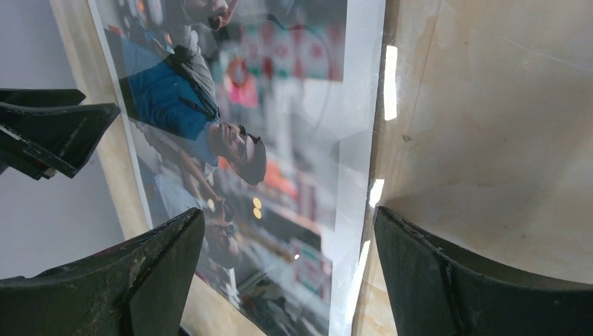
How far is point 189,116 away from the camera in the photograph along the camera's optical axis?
234 millimetres

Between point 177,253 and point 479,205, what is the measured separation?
0.383ft

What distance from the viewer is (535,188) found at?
0.102 m

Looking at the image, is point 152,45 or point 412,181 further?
point 152,45

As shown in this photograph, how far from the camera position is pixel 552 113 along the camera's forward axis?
92mm

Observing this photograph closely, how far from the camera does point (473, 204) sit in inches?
4.64

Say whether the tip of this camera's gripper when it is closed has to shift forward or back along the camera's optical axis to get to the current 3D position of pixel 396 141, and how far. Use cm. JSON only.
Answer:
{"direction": "back", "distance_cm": 1.9}

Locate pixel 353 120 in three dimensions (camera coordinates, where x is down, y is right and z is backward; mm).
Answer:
(-23, 26, -138)

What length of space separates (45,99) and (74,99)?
0.092 ft

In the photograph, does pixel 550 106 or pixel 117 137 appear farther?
pixel 117 137

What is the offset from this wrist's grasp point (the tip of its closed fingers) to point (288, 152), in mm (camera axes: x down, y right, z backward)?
(-30, -1, -25)

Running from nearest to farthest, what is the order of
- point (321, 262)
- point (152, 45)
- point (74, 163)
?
point (321, 262) < point (152, 45) < point (74, 163)

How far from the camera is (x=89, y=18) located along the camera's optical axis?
301 mm

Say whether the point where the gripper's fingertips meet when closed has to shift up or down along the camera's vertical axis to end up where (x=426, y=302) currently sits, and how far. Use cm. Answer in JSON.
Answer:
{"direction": "down", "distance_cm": 1.9}

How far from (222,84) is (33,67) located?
386 millimetres

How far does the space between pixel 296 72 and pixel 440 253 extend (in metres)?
0.104

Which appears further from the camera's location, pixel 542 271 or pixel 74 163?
pixel 74 163

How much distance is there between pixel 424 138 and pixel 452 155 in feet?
0.040

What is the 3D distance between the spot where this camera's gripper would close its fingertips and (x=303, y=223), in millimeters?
41

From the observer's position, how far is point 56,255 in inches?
20.29

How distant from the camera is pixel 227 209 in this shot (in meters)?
0.247

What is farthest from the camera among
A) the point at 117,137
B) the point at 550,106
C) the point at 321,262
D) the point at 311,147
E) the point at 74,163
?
the point at 117,137

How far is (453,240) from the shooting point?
12.9 cm

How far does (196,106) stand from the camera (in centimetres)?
22.3

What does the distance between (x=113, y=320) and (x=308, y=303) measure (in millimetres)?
162

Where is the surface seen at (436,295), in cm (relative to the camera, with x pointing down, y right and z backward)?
(3.5, 3.9, -8.4)

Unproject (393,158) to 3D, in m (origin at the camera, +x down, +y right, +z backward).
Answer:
(-0.005, 0.043, -0.133)
